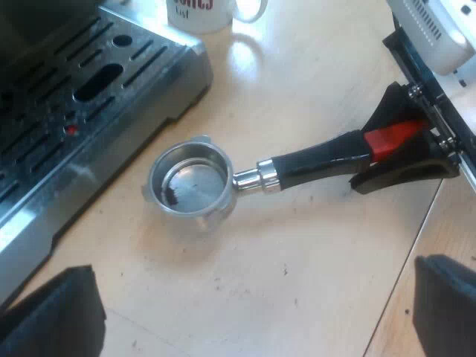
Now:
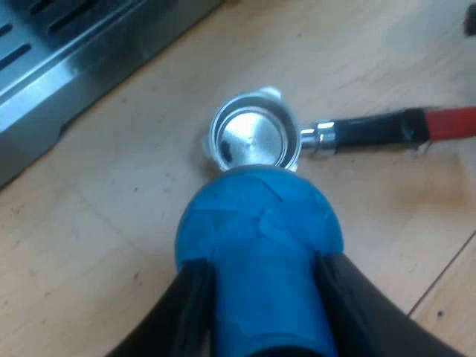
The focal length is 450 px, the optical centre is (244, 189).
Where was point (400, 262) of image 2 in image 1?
[358, 277]
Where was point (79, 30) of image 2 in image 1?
[54, 164]
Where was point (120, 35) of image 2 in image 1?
[85, 160]
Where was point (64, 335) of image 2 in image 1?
out of view
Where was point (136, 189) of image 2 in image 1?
[122, 275]
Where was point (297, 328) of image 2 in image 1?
moved
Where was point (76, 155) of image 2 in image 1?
[69, 261]
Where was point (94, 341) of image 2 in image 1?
out of view
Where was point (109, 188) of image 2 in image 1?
[100, 280]
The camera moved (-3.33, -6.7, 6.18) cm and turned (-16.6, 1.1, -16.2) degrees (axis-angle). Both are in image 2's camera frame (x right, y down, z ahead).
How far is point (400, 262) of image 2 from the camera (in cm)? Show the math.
Same point in image 1: (358, 277)
Lens distortion: small
Corrected for the turn = (358, 277) rotated by (16.6, -1.1, 16.2) degrees = (336, 173)
Shift in y = 173 - 262 = -89 px
Pixels from centre = 173 - 189 = -16 px
Depth = (focal length * move down - pixels from centre * move ahead) / shift = (450 * (-6.7) - (-16) * 6.18) / (-89) = (-3015 - (-98.88)) / (-89) = -2916.12 / (-89) = 32.8 cm
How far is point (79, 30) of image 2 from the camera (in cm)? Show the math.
Same point in image 1: (54, 164)
Lens distortion: small
Corrected for the turn = (54, 164) rotated by (16.6, -1.1, 16.2) degrees = (63, -32)
Shift in y = -32 - 30 = -62 px
Pixels from centre = -32 - 189 = -221 px
Depth = (focal length * move down - pixels from centre * move ahead) / shift = (450 * (-6.7) - (-221) * 6.18) / (-62) = (-3015 - (-1365.78)) / (-62) = -1649.22 / (-62) = 26.6 cm
